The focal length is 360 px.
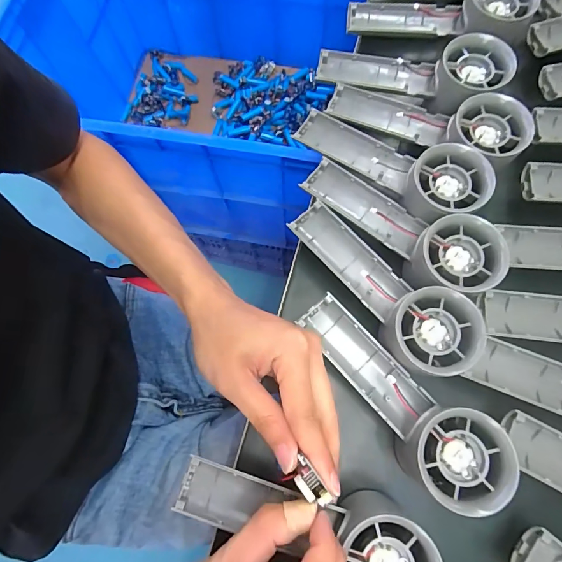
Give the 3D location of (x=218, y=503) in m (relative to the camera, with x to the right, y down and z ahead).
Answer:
(-0.041, 0.145, 0.235)

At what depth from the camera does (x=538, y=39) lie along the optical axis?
13.02 inches

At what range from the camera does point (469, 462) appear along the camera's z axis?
8.71 inches

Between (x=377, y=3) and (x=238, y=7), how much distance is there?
1.704 ft

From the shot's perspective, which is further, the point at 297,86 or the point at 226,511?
the point at 297,86

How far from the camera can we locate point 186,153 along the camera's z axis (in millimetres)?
504

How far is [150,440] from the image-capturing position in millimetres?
388

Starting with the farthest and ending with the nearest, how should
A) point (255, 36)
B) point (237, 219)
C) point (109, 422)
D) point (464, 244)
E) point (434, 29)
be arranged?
1. point (255, 36)
2. point (237, 219)
3. point (109, 422)
4. point (434, 29)
5. point (464, 244)

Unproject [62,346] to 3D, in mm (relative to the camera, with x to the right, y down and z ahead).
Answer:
(-203, 61, 334)

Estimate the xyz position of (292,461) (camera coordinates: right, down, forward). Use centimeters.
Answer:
(0.6, 10.2, 20.4)

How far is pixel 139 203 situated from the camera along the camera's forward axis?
0.309 meters

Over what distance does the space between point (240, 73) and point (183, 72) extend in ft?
0.444

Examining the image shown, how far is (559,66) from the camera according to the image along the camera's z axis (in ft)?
1.054

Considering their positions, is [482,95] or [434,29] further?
[434,29]

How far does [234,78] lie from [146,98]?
0.684 ft

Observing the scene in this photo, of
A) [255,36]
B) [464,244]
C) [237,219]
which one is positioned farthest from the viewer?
[255,36]

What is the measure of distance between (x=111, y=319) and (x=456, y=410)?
357 millimetres

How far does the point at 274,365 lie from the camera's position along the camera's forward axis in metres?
0.218

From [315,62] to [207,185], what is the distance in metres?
0.454

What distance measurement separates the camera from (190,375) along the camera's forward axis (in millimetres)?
423

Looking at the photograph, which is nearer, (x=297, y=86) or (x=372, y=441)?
(x=372, y=441)

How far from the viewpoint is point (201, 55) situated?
33.75 inches

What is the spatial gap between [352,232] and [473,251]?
8.7cm
